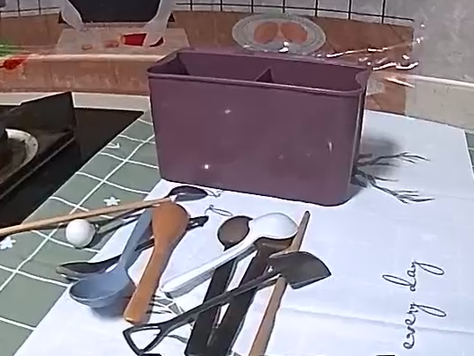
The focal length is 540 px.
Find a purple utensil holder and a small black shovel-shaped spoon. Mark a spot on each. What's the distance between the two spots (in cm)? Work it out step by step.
Purple utensil holder: at (260, 127), depth: about 44.8 cm
Small black shovel-shaped spoon: at (219, 297), depth: about 35.4 cm
Difference in the image plane: about 13.2 cm
Depth difference = 44.8 - 35.4 = 9.4 cm
Distance = sqrt(difference in the image plane^2 + depth difference^2) = sqrt(13.2^2 + 9.4^2) = 16.2 cm
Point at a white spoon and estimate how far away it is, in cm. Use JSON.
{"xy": [272, 226], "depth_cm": 42.4}
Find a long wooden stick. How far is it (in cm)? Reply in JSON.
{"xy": [32, 225], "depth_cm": 41.4}
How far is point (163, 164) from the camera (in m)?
0.506
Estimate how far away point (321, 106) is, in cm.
41.9
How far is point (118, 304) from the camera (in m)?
0.352
